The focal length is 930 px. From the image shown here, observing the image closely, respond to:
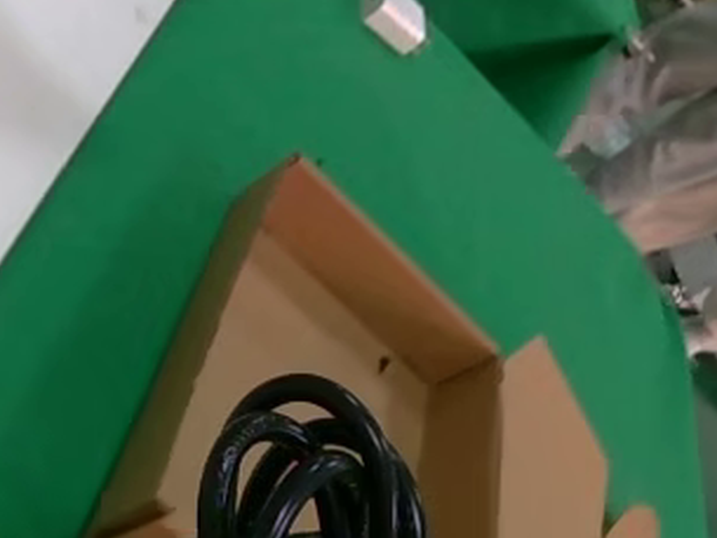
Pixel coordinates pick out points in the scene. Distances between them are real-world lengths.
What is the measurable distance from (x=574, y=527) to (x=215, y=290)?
0.923 ft

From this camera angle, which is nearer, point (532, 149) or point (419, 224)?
point (419, 224)

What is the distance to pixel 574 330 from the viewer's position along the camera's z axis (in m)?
0.797

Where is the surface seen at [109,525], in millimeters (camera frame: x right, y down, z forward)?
(-94, 97, 340)

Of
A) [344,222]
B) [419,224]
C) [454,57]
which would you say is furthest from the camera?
[454,57]

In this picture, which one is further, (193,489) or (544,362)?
(544,362)

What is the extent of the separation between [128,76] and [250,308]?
150 mm

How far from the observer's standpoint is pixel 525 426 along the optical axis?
1.809 feet

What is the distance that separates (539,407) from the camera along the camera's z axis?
58.0 centimetres

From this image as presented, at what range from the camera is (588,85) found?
1423 mm

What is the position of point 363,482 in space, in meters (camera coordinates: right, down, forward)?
(0.000, 0.036, 0.157)

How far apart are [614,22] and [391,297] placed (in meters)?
0.980

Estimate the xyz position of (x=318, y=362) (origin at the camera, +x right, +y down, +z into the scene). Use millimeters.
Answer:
(-23, 50, 502)

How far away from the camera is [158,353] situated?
0.428 metres

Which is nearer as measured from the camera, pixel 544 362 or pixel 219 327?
pixel 219 327

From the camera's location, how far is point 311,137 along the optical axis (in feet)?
2.043

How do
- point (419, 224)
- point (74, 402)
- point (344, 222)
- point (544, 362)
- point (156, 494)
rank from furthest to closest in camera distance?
point (419, 224), point (544, 362), point (344, 222), point (74, 402), point (156, 494)

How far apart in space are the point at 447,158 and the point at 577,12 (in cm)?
69.1

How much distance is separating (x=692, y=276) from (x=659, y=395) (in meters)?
2.484

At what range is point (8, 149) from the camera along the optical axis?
1.349 ft

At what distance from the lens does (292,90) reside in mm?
632

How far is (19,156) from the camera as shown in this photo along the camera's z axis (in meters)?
0.414

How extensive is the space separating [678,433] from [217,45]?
0.535 metres
